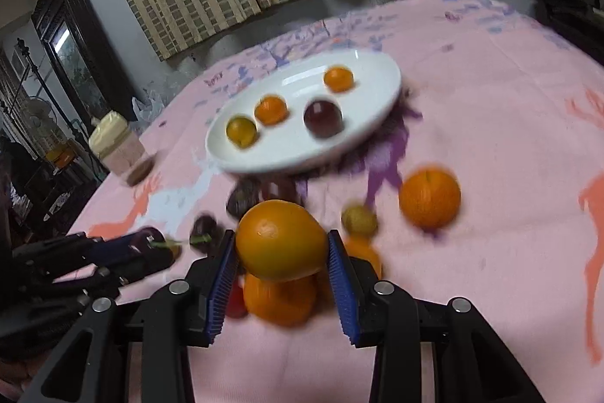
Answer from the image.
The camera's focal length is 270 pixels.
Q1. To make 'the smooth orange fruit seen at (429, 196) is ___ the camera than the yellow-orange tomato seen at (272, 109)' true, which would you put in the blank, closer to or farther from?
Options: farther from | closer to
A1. closer to

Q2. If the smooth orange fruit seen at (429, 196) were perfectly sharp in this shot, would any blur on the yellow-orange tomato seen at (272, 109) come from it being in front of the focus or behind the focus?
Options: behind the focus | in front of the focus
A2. behind the focus

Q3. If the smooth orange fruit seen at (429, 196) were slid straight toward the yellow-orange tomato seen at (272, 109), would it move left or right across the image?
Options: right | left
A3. left

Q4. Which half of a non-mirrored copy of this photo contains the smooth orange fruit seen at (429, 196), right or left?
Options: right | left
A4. right

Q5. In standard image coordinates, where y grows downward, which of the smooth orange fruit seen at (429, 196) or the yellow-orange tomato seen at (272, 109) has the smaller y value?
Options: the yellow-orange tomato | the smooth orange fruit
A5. the yellow-orange tomato

